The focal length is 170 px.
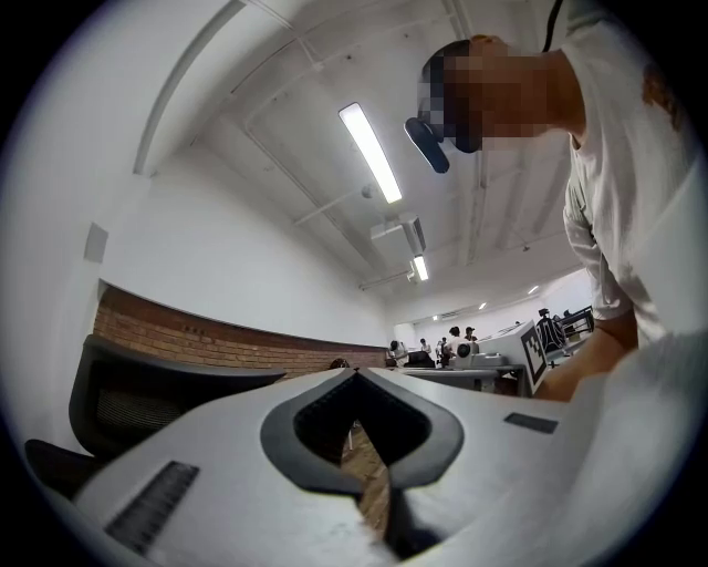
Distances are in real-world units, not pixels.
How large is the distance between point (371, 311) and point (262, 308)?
122.84 inches

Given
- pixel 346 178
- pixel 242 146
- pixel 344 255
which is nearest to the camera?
pixel 242 146

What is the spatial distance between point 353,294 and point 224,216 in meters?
2.879

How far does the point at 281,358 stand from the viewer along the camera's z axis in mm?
1823

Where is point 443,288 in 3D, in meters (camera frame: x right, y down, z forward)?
(2.669, 0.135, 4.806)

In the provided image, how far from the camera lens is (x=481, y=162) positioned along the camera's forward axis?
79.18 inches

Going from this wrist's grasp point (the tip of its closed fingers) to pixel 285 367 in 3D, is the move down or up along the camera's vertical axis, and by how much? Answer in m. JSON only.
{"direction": "down", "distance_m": 0.967}

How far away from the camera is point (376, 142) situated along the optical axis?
1.414 meters

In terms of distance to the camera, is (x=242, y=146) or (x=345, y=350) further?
(x=345, y=350)

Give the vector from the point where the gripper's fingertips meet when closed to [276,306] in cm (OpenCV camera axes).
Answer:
(-98.8, 21.6, 179.6)

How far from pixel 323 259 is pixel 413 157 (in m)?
2.282

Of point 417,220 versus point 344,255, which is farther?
point 344,255

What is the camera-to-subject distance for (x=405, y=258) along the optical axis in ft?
10.365

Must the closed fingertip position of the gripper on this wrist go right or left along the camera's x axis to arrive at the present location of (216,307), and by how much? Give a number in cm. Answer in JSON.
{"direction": "left", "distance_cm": 129.9}

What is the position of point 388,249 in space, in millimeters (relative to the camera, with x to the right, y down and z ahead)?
(576, -613, 2899)

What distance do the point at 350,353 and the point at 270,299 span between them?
1979 millimetres

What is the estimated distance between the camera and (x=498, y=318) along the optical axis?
4270 mm

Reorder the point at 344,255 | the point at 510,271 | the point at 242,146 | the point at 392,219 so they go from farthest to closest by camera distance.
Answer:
the point at 510,271, the point at 344,255, the point at 392,219, the point at 242,146

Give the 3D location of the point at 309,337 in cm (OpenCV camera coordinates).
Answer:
(-67.4, 75.8, 226.8)

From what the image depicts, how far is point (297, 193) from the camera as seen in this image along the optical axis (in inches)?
85.10

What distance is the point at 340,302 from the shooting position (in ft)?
10.589

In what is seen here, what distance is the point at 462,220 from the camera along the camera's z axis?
127.81 inches

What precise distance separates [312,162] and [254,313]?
2.061m

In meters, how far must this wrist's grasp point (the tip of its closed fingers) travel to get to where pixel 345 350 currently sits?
3.200

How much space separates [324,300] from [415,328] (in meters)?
3.777

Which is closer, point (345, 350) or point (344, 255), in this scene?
point (345, 350)

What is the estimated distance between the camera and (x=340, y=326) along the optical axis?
9.912 feet
